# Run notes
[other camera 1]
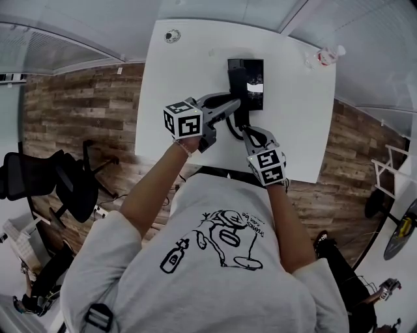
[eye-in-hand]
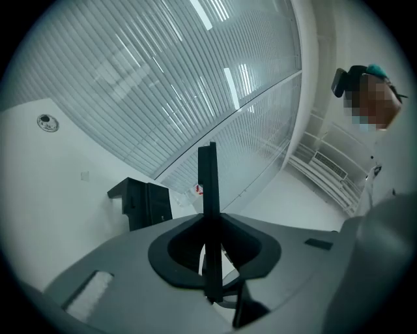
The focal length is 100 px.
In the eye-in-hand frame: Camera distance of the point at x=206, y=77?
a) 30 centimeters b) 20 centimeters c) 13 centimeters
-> a)
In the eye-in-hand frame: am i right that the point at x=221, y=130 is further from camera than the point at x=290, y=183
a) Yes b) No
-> b)
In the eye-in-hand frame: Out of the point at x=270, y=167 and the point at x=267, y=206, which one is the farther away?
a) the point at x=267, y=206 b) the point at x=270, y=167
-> a)
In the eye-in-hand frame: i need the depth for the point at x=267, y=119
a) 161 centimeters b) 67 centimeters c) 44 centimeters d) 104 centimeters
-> b)
